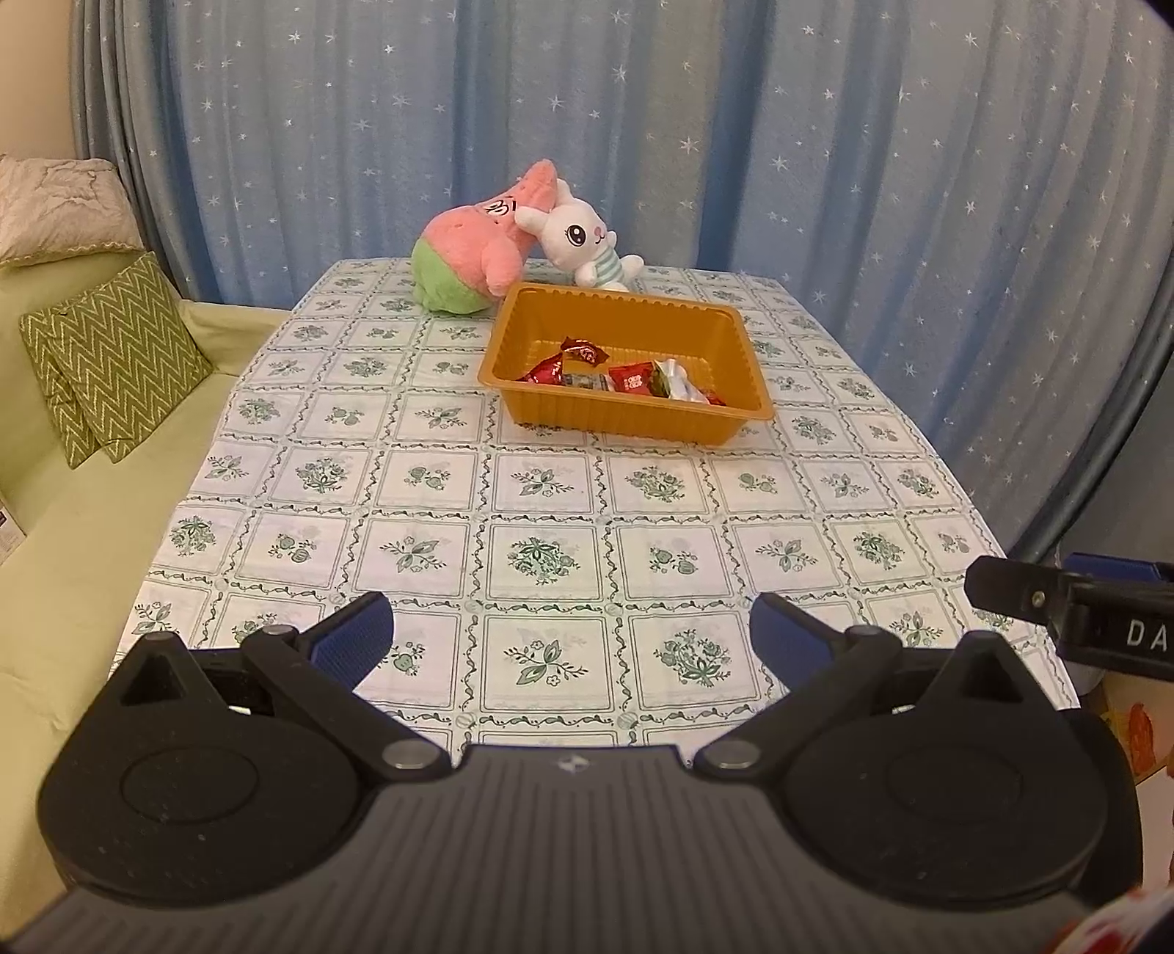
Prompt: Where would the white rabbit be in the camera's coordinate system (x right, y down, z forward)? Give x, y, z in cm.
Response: (0.1, -29.3, 66.3)

